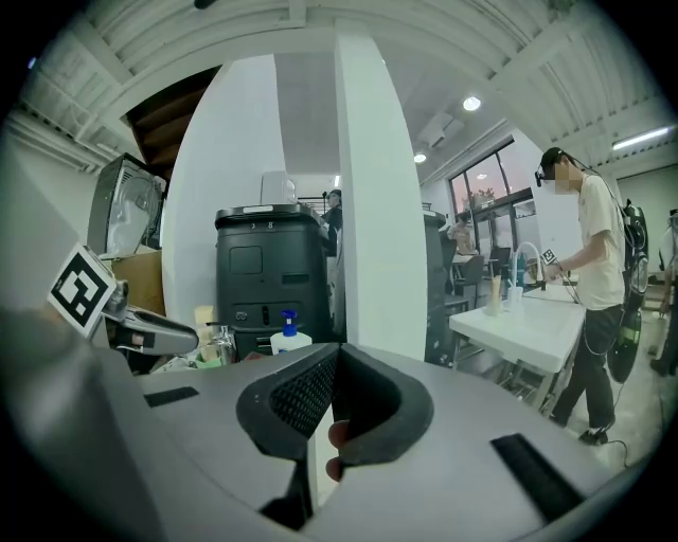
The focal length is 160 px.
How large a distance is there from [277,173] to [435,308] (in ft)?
6.912

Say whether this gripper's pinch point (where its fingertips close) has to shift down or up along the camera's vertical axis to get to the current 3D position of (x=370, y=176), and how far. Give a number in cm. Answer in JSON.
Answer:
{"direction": "up", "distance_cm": 29.4}

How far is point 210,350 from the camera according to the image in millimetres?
289

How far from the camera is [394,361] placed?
8.1 cm

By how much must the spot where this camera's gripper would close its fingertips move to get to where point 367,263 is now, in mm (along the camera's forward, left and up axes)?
(292, -74, 57)

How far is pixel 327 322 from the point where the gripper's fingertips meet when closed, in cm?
71.7

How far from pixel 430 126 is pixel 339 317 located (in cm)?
588.2

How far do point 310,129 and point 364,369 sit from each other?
4.909 meters

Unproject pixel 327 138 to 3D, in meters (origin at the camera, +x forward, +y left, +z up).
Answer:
(3.737, 0.349, 3.493)

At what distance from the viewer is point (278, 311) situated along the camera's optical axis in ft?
2.188

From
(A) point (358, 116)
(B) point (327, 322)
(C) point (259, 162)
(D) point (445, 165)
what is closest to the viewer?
(A) point (358, 116)

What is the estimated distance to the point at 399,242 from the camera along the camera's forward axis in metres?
0.411

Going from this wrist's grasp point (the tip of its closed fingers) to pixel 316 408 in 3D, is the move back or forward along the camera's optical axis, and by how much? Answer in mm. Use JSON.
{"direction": "back", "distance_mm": 31}

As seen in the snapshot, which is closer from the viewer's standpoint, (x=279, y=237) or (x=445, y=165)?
(x=279, y=237)

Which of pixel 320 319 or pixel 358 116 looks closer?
pixel 358 116

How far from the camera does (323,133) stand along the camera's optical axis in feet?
11.713

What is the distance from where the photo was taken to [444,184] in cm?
521.9

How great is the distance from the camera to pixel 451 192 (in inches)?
205.91

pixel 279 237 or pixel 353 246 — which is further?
pixel 279 237

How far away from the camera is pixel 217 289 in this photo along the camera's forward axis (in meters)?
0.654

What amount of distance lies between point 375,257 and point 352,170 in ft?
0.795

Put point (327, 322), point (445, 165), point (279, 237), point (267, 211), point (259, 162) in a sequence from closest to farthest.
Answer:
1. point (267, 211)
2. point (279, 237)
3. point (327, 322)
4. point (259, 162)
5. point (445, 165)

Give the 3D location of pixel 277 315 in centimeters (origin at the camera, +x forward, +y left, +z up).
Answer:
(66.5, 28.1, -22.7)

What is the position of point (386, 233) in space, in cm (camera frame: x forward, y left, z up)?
(40.5, -11.9, 8.2)

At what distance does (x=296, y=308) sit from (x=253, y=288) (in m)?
0.208

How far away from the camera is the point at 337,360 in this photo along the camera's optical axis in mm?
97

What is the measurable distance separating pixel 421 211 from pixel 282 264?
1.885ft
